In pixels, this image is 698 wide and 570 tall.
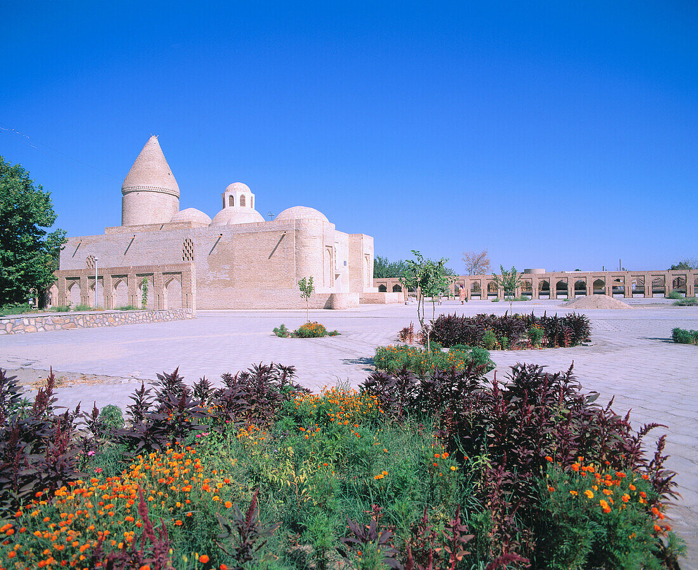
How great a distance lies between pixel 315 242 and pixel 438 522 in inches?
1181

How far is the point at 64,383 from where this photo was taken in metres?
6.05

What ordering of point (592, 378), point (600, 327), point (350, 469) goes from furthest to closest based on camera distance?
point (600, 327), point (592, 378), point (350, 469)

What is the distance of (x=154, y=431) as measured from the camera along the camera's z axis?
9.55 feet

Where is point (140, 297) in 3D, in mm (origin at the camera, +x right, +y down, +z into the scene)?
(-13094, 777, 25891)

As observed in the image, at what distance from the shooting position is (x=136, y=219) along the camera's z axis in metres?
38.6

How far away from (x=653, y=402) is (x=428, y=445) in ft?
11.0

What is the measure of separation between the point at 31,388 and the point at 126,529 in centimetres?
514

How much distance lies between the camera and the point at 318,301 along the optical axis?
98.5ft

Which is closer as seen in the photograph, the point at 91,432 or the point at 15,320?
the point at 91,432

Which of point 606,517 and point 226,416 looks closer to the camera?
point 606,517

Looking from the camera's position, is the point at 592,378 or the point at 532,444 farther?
the point at 592,378

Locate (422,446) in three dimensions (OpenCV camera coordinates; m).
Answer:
(0.53, 1.16, 2.95)

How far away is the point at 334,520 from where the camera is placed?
2201mm

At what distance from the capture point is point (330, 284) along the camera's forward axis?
113ft

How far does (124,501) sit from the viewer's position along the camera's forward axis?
219cm

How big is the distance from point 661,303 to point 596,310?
10777mm

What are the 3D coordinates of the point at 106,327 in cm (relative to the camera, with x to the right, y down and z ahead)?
(-965, 171, 1642)

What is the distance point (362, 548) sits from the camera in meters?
1.89

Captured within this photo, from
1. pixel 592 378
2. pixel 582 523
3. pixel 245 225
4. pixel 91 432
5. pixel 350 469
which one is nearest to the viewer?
pixel 582 523

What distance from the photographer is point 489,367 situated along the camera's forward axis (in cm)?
538

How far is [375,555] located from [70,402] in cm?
477

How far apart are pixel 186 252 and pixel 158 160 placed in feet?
35.1
